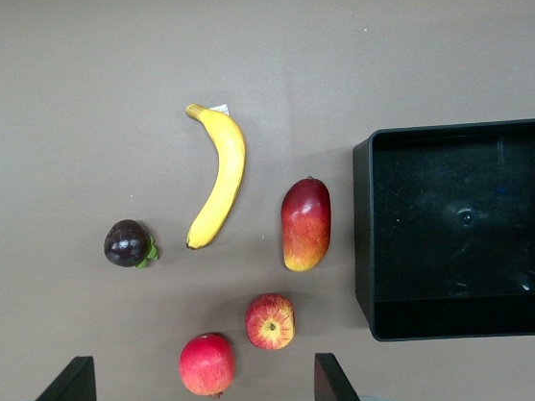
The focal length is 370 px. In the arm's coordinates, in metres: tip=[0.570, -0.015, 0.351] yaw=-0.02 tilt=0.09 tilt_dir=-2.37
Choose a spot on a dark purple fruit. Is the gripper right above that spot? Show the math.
Dark purple fruit: pixel (128, 242)
Where the gripper would land: (239, 227)
Error right in the picture ≈ -0.139 m
Error up in the picture ≈ -0.008 m
Picture right, in the arm's axes = (cos(yaw), sin(yaw)) = (cos(-0.02), sin(-0.02)) = (1.000, -0.020)
Picture up, in the arm's axes = (-sin(yaw), cos(yaw)) = (0.020, 1.000)
Move = error right × picture right + error up × picture up = -0.139 × (1.000, -0.020) + (-0.008) × (0.020, 1.000) = (-0.139, -0.005) m
Target = tip + move = (0.570, -0.015) + (-0.139, -0.005) = (0.431, -0.020) m
Distance to move = √((-0.139)² + (-0.005)²) = 0.139 m
Lined up (within 0.02 m)? 0.139 ≥ 0.02, so no
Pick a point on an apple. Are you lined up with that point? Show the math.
Apple: pixel (269, 314)
Where the gripper would land: (239, 227)
Error right in the picture ≈ 0.038 m
Error up in the picture ≈ -0.102 m
Picture right, in the arm's axes = (cos(yaw), sin(yaw)) = (cos(-0.02), sin(-0.02)) = (1.000, -0.020)
Picture up, in the arm's axes = (-sin(yaw), cos(yaw)) = (0.020, 1.000)
Move = error right × picture right + error up × picture up = 0.038 × (1.000, -0.020) + (-0.102) × (0.020, 1.000) = (0.036, -0.103) m
Target = tip + move = (0.570, -0.015) + (0.036, -0.103) = (0.606, -0.118) m
Distance to move = √(0.036² + (-0.103)²) = 0.109 m
Lined up (within 0.02 m)? 0.109 ≥ 0.02, so no
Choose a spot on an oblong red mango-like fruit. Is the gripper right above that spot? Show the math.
Oblong red mango-like fruit: pixel (305, 208)
Where the gripper would land: (239, 227)
Error right in the picture ≈ 0.083 m
Error up in the picture ≈ 0.033 m
Picture right, in the arm's axes = (cos(yaw), sin(yaw)) = (cos(-0.02), sin(-0.02)) = (1.000, -0.020)
Picture up, in the arm's axes = (-sin(yaw), cos(yaw)) = (0.020, 1.000)
Move = error right × picture right + error up × picture up = 0.083 × (1.000, -0.020) + 0.033 × (0.020, 1.000) = (0.084, 0.031) m
Target = tip + move = (0.570, -0.015) + (0.084, 0.031) = (0.654, 0.016) m
Distance to move = √(0.084² + 0.031²) = 0.090 m
Lined up (within 0.02 m)? 0.090 ≥ 0.02, so no
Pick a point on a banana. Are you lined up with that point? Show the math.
Banana: pixel (224, 132)
Where the gripper would land: (239, 227)
Error right in the picture ≈ -0.017 m
Error up in the picture ≈ 0.128 m
Picture right, in the arm's axes = (cos(yaw), sin(yaw)) = (cos(-0.02), sin(-0.02)) = (1.000, -0.020)
Picture up, in the arm's axes = (-sin(yaw), cos(yaw)) = (0.020, 1.000)
Move = error right × picture right + error up × picture up = -0.017 × (1.000, -0.020) + 0.128 × (0.020, 1.000) = (-0.014, 0.128) m
Target = tip + move = (0.570, -0.015) + (-0.014, 0.128) = (0.556, 0.113) m
Distance to move = √((-0.014)² + 0.128²) = 0.129 m
Lined up (within 0.02 m)? 0.129 ≥ 0.02, so no
